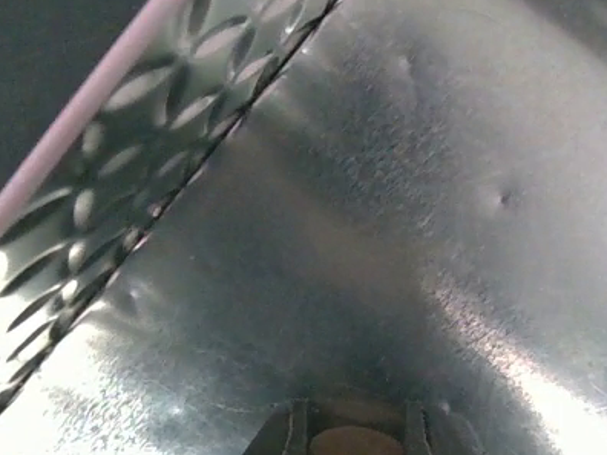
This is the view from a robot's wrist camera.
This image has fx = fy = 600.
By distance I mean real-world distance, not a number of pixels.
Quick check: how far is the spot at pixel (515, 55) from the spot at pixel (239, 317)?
~6.1 cm
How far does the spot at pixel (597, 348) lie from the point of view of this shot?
~9.4 cm
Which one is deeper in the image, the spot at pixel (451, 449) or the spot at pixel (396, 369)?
The spot at pixel (396, 369)
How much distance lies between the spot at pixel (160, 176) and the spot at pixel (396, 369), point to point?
~4.9 cm
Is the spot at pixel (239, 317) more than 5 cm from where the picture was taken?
Yes
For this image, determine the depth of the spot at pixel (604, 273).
~9.3 cm
